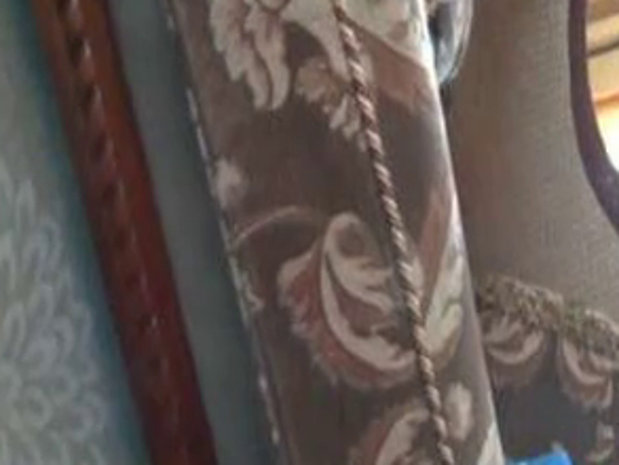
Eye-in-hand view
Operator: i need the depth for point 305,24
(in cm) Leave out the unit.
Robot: 62.6
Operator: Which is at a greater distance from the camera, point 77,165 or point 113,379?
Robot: point 113,379
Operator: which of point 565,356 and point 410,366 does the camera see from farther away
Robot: point 565,356
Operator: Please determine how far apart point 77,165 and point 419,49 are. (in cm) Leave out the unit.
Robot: 37.9
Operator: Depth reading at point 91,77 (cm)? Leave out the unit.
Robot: 73.2
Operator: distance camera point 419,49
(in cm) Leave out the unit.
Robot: 68.1
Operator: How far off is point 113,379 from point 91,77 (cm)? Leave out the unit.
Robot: 32.3
